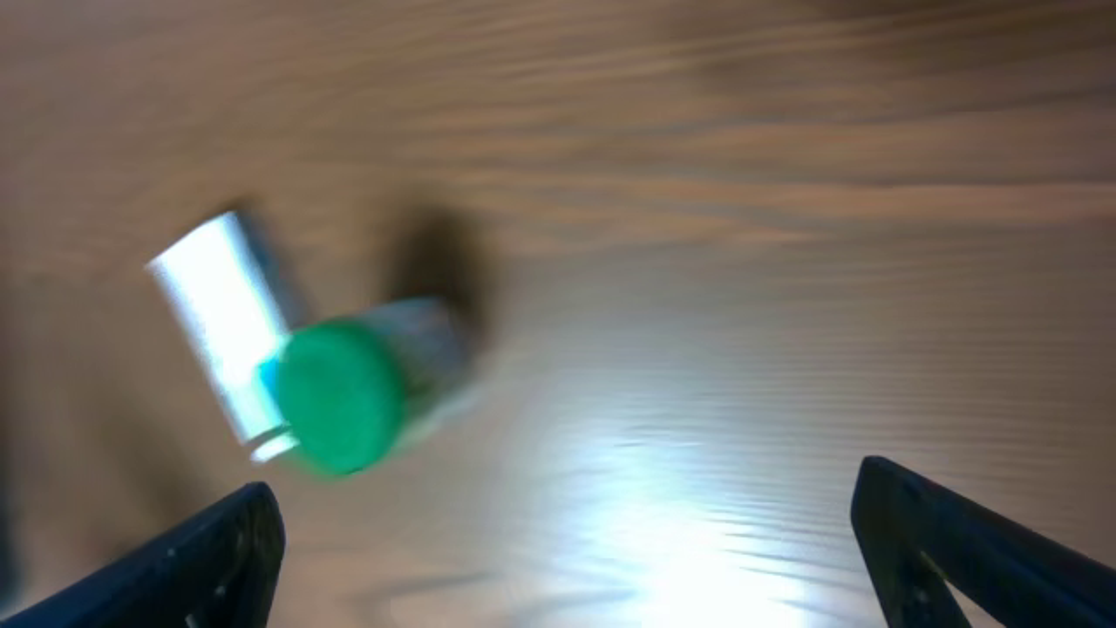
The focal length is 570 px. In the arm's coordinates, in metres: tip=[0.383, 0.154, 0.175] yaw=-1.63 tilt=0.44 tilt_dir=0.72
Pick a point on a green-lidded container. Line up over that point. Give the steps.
Green-lidded container: pixel (370, 367)
Spot straight below the gripper: (676, 342)
Gap right in the image ≈ -0.113 m
Gap up in the image ≈ -0.005 m
Image right, in the arm's axes = (cos(yaw), sin(yaw)) = (cos(-1.63), sin(-1.63)) = (-0.059, -0.998)
Image up, in the arm's axes = (-sin(yaw), cos(yaw)) = (0.998, -0.059)
Move = gap right × image right + gap up × image up = -0.113 × (-0.059, -0.998) + (-0.005) × (0.998, -0.059) = (0.002, 0.113) m
Target = tip + move = (0.383, 0.154) + (0.002, 0.113) = (0.385, 0.267) m
Distance to move = √(0.002² + 0.113²) = 0.113 m
Lined up before moving (within 0.02 m)? 0.113 ≥ 0.02, so no
